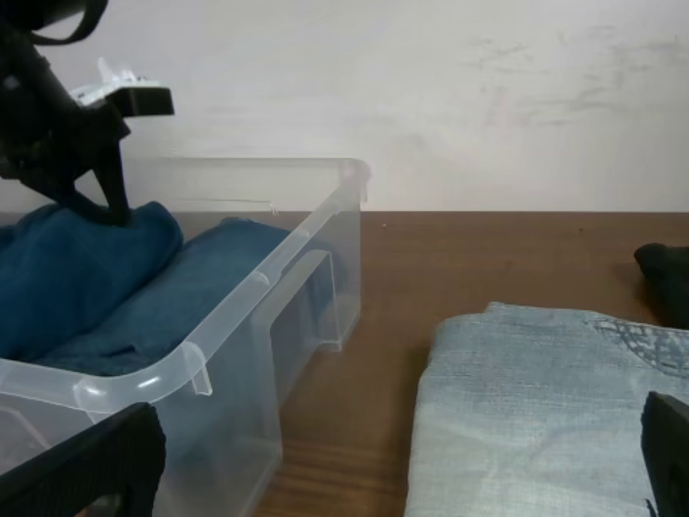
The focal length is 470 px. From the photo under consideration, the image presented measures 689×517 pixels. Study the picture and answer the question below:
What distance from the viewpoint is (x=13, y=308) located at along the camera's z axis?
0.353m

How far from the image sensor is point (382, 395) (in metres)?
0.344

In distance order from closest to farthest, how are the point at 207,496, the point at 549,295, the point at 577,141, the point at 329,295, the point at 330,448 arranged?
the point at 207,496 < the point at 330,448 < the point at 329,295 < the point at 549,295 < the point at 577,141

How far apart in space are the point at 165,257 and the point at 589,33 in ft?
1.609

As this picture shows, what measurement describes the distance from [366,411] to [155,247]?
22.8 centimetres

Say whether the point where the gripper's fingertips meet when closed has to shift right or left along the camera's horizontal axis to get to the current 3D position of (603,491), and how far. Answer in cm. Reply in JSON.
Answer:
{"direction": "right", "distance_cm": 11.5}

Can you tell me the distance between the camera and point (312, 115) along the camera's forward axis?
0.605 metres

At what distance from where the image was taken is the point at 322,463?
298mm

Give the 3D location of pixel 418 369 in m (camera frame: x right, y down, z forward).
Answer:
(0.059, 0.088, 0.364)

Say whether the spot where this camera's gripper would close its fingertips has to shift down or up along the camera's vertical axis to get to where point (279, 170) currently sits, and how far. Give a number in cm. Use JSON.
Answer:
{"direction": "up", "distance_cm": 11.4}

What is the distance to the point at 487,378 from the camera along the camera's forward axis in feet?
0.892

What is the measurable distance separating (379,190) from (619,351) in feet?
1.351

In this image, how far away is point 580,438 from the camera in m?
0.236

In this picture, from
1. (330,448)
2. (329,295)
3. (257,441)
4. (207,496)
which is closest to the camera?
(207,496)

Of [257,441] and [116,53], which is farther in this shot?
[116,53]

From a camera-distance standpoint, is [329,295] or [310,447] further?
[329,295]

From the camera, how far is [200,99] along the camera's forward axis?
0.632 meters

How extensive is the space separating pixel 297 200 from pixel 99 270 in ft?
0.550

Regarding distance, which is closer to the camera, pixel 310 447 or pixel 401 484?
pixel 401 484

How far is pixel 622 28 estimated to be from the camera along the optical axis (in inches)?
18.54

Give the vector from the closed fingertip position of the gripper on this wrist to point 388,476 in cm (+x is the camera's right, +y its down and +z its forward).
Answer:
(1.9, 9.9, 18.9)

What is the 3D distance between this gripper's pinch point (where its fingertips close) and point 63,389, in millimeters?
155

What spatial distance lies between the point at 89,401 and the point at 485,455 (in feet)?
0.614

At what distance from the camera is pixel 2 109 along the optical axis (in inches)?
13.10

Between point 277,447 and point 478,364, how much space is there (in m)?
0.137

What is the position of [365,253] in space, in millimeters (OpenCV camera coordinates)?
(25, -6, 542)

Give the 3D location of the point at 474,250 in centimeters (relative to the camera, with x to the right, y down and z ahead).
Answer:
(14.8, -0.9, 51.9)
